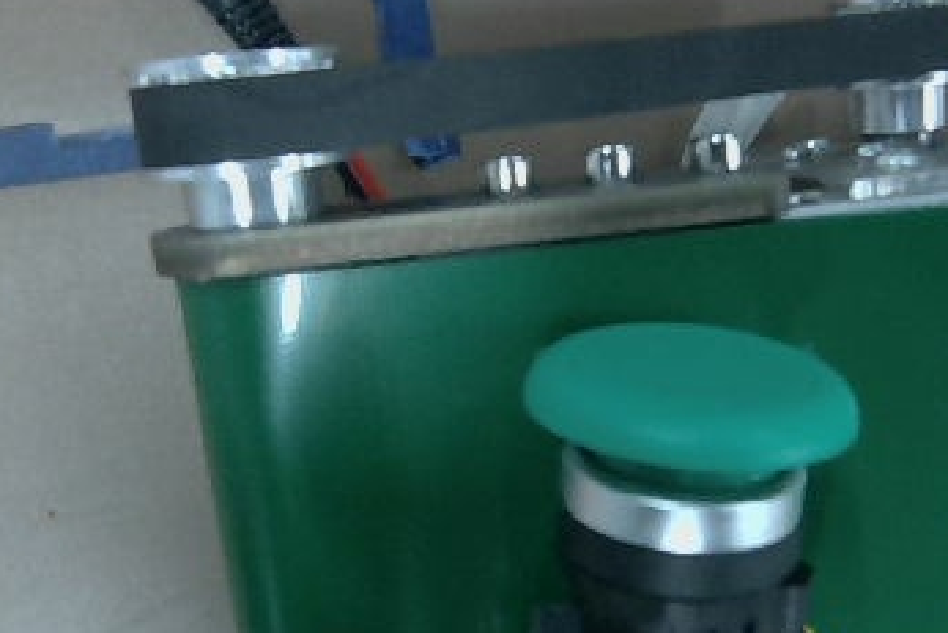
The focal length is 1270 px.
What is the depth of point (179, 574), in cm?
28.2
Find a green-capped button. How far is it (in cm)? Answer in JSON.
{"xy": [669, 395], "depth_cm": 16.2}
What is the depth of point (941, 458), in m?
0.191
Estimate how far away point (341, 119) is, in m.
0.176
